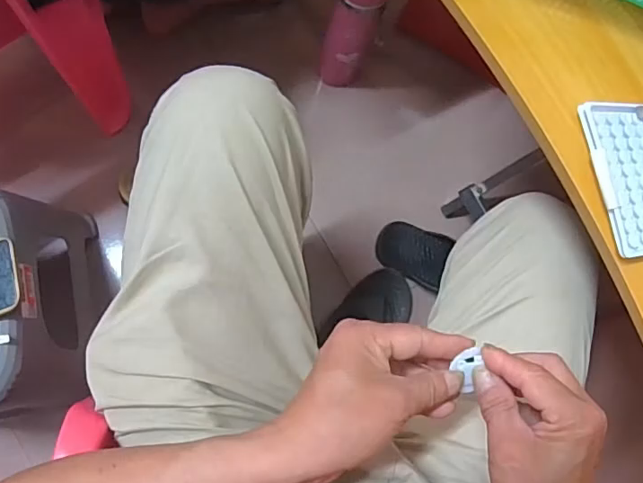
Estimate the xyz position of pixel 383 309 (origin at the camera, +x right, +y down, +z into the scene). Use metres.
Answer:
(0.094, 0.104, 0.842)

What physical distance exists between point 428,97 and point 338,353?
30.89 inches

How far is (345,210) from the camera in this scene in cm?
90.2

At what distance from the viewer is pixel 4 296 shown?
50.5cm

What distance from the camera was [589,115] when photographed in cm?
40.1

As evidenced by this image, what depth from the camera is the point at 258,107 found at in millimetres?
428

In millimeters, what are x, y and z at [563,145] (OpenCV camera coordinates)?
(187, -82, 404)

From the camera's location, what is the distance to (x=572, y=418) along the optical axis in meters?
0.278

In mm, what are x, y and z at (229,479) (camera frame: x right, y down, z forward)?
(-52, 125, 275)

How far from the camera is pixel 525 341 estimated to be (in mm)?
450

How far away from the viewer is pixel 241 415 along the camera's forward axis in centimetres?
37.8

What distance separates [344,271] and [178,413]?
537mm

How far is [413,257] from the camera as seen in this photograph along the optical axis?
2.894 feet

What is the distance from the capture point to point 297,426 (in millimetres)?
289
